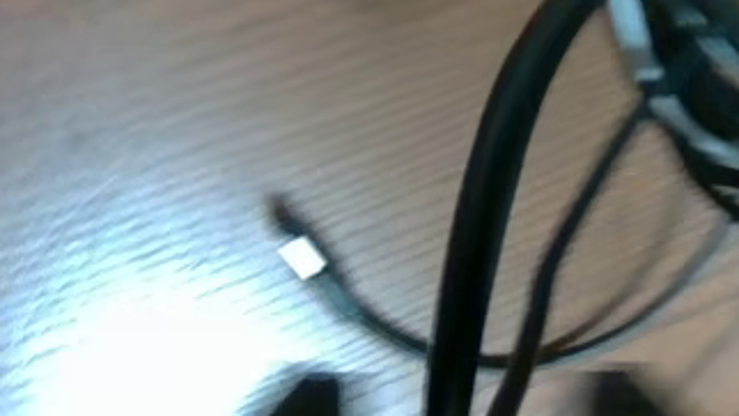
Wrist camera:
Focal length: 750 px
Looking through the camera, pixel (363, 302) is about 23.1 cm away.
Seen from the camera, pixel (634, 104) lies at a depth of 24.8 cm.
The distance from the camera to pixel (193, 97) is 19.4 cm.
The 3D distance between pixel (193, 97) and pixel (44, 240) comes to 4.9 cm.
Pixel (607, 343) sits 27.7 cm from the camera.
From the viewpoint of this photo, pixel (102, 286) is 20.1 cm away.
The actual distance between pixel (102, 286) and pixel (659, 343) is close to 20.4 cm.
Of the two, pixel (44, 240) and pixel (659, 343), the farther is pixel (659, 343).
